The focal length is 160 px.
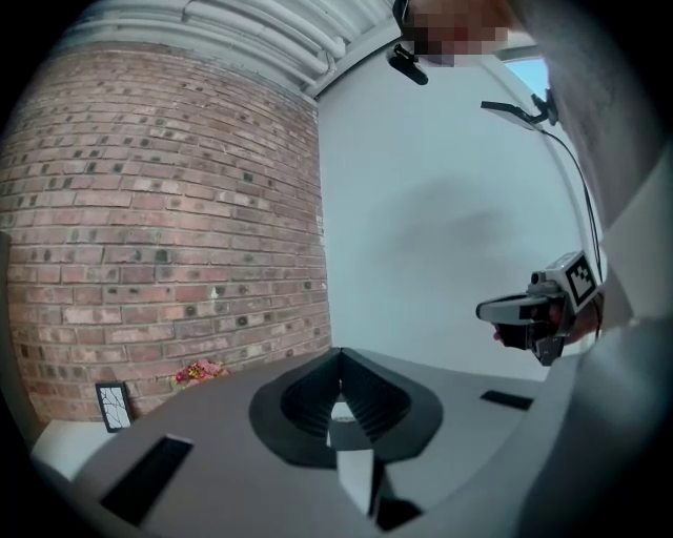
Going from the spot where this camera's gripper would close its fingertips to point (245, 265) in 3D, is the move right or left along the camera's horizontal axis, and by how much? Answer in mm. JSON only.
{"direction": "left", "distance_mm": 352}

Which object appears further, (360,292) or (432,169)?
(360,292)

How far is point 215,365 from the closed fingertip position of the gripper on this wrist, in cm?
53.0

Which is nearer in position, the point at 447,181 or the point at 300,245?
the point at 447,181

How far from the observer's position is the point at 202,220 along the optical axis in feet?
1.469

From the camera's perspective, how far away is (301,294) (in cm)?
72.9

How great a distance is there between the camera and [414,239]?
556 millimetres

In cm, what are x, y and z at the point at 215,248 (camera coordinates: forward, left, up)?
(47.8, 42.6, 7.8)

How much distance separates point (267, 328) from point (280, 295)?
5.69 inches

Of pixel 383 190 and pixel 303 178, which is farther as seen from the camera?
pixel 303 178

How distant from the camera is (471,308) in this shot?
417 millimetres

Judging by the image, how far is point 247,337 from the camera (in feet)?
1.730

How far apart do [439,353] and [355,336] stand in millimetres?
376

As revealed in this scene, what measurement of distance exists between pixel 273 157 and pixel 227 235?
484 millimetres

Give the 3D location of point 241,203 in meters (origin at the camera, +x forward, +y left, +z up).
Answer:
(0.557, 0.381, 0.272)

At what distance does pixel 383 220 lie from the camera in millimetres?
645

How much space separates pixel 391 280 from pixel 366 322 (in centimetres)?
22.7

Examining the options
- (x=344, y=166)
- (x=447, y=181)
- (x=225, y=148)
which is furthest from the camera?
(x=344, y=166)

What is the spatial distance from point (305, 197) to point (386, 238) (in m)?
0.487

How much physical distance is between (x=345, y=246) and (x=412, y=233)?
1.083ft

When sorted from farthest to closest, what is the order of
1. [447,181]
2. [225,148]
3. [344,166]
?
[344,166], [225,148], [447,181]

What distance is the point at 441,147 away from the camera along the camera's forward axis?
0.457m

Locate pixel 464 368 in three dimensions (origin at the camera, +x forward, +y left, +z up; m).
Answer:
(0.411, -0.444, -0.340)

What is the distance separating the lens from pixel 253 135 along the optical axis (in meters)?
0.592

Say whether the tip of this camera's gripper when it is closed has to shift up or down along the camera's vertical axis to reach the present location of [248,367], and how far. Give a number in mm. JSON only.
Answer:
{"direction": "down", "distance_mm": 315}

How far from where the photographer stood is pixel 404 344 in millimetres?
572

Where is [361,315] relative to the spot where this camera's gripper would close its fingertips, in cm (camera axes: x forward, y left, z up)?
(60.7, -10.8, -15.6)
